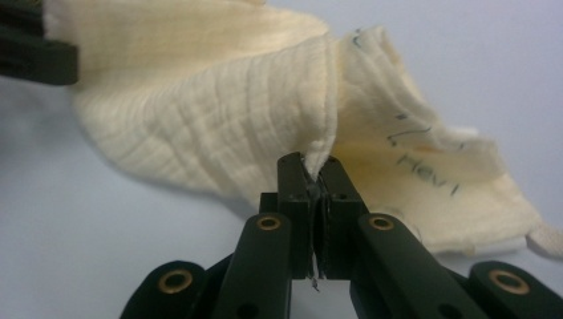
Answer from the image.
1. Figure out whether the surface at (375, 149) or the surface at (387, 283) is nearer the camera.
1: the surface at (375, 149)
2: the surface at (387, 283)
2
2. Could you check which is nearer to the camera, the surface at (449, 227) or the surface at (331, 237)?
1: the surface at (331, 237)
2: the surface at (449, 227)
1
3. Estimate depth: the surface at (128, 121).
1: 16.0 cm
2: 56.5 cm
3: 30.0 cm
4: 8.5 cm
1
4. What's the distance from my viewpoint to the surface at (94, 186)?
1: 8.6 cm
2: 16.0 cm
2
